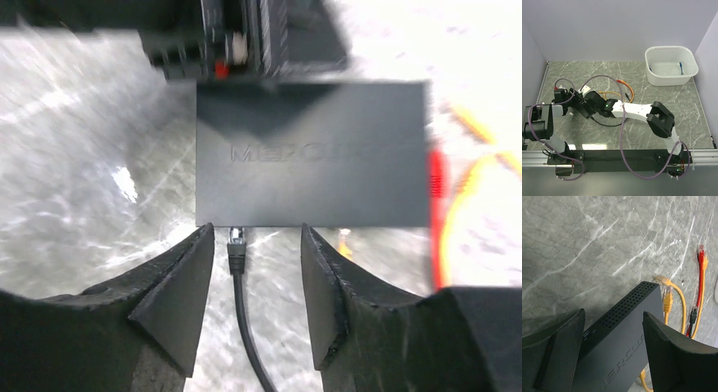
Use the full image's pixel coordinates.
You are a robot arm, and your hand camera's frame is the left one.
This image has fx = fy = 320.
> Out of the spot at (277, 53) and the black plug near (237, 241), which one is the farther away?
The black plug near (237, 241).
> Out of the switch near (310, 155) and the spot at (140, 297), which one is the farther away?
The switch near (310, 155).
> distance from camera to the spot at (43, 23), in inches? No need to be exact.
5 inches.
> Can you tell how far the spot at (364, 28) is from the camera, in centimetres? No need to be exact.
24 centimetres.
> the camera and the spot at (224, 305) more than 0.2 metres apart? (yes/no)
Yes.
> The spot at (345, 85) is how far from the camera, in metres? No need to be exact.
0.22 metres.
